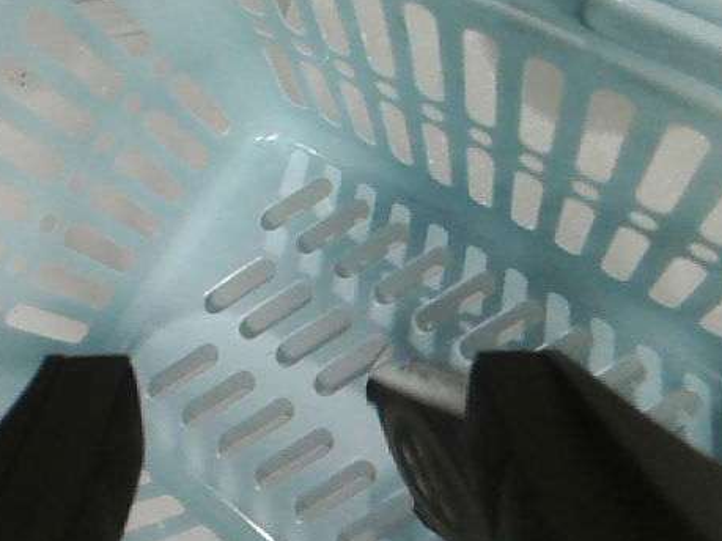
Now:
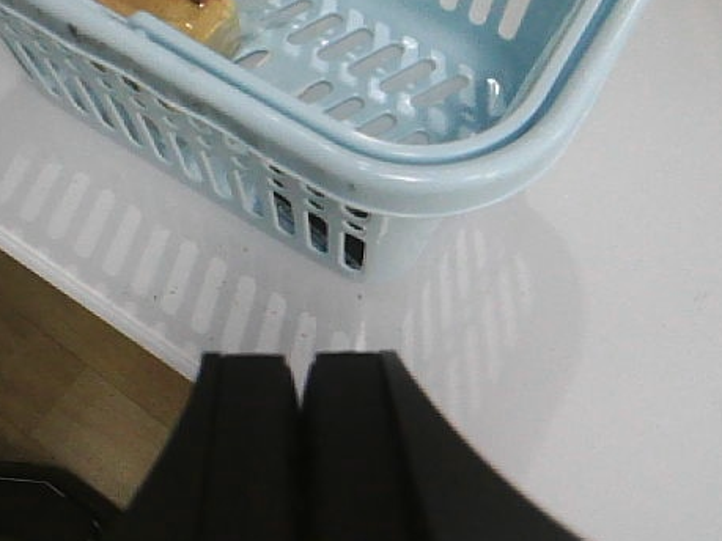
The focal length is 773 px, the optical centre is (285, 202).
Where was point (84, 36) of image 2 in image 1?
out of view
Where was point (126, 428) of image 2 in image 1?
hidden
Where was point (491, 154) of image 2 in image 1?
out of view
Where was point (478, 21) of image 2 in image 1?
[719, 333]
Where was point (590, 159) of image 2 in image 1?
out of view
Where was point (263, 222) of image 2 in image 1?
out of view
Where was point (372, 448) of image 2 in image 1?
on the gripper
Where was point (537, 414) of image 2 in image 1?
out of view
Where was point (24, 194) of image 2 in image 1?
out of view
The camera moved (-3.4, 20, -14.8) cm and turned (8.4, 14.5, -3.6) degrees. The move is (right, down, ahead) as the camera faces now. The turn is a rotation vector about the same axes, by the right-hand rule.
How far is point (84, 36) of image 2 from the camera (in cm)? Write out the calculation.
Match in image 1: out of view, so can't triangulate
Depth ≈ 26.1 cm
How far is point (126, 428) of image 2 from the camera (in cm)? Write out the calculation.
Match in image 1: hidden, so can't triangulate
Depth ≈ 117.1 cm
